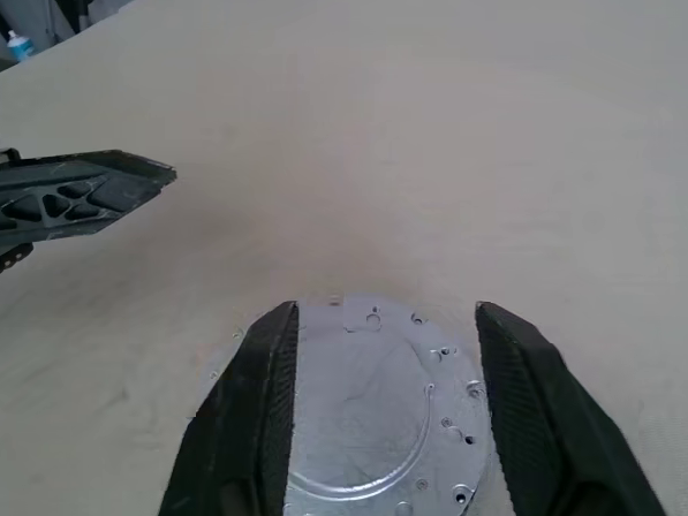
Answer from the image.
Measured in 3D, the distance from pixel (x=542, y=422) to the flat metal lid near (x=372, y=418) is 11.2 cm.
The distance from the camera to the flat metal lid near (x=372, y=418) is 17.2 cm.
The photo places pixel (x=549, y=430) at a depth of 6.6 cm.
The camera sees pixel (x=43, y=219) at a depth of 16.2 cm.
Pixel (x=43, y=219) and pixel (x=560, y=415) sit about 17.4 cm from each other.
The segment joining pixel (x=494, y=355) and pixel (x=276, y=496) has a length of 4.7 cm.
